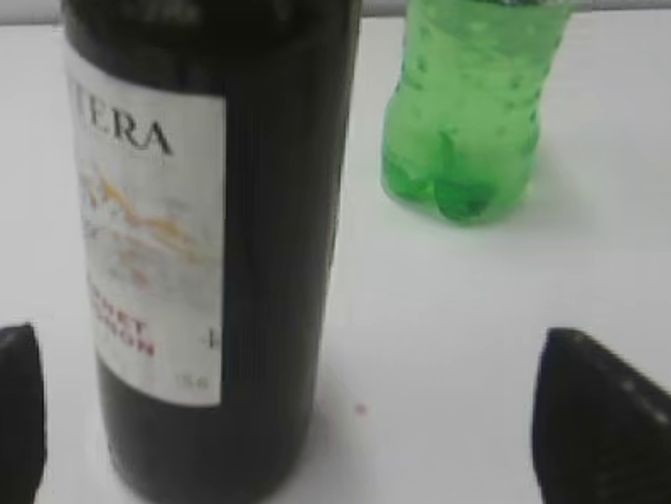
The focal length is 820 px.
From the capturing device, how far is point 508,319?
0.281 metres

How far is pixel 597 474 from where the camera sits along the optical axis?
0.103m

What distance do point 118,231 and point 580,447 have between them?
9.8 centimetres

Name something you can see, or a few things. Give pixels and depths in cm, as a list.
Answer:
- wine bottle [209,142]: 14.7 cm

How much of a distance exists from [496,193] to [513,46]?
0.199ft

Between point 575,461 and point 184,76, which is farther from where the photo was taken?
point 184,76

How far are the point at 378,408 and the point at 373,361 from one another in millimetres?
18

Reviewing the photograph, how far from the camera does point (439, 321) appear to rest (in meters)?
0.275

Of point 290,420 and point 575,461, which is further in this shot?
point 290,420

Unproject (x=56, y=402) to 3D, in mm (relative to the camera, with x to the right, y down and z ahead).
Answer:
(-78, 42, 232)

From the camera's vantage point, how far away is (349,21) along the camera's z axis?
15.2 centimetres

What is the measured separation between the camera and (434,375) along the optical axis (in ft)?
0.841

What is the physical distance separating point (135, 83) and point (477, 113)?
180mm

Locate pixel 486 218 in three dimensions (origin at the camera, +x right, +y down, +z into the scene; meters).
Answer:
(0.057, -0.013, 0.320)

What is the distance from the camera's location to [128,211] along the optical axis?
16.1 centimetres

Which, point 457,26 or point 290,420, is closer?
point 290,420

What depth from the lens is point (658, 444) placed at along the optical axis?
0.295 ft

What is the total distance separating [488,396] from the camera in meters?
0.253
